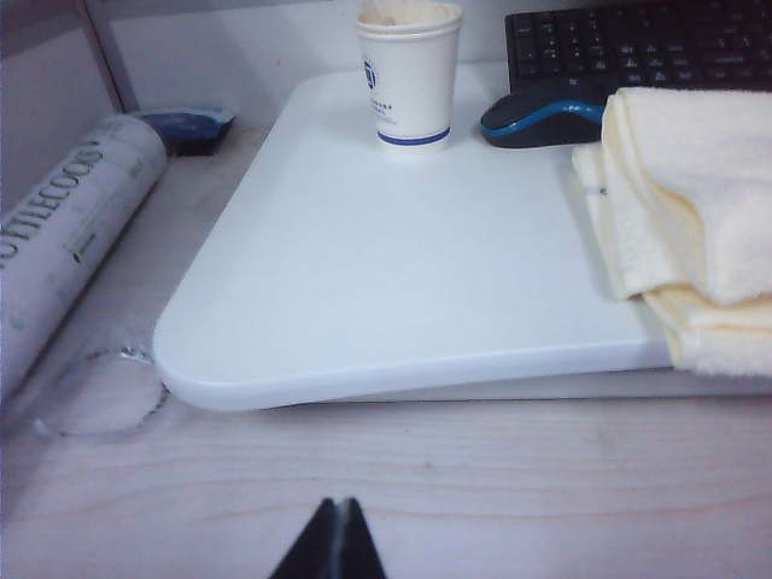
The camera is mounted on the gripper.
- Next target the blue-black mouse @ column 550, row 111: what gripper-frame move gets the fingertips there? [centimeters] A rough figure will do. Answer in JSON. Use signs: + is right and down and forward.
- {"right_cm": 11, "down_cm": 0, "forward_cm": 33}
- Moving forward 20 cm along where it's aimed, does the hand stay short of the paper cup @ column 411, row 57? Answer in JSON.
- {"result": true}
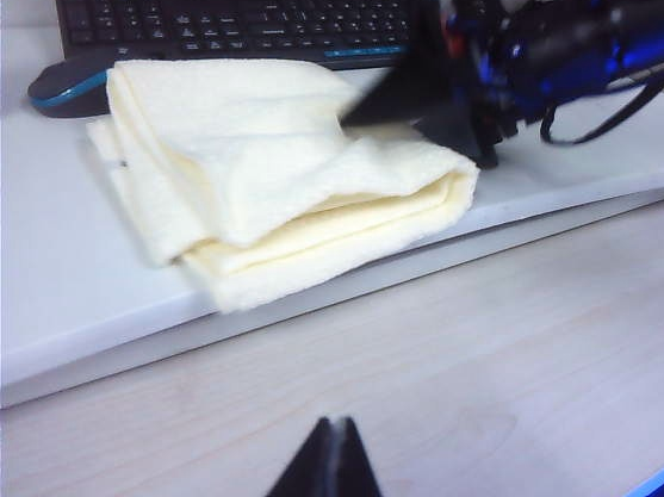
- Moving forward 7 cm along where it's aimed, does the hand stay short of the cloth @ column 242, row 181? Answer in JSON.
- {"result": true}
